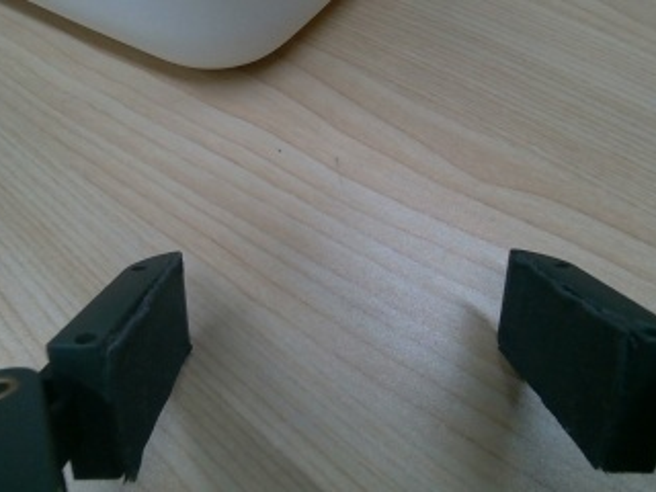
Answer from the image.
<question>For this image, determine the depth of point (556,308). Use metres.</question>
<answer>0.08 m</answer>
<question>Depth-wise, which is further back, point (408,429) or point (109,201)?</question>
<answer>point (109,201)</answer>
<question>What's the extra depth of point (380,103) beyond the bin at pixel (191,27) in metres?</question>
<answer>0.02 m</answer>
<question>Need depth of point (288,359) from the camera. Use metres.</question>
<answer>0.10 m</answer>
